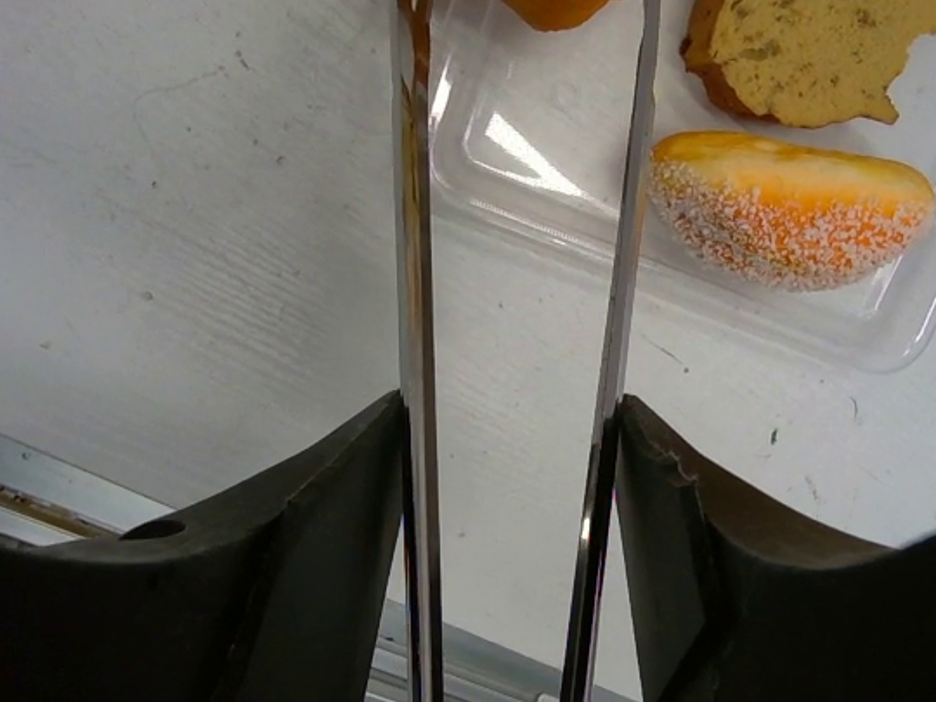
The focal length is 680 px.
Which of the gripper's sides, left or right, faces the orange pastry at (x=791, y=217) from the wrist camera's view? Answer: right
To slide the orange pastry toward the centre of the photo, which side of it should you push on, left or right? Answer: right
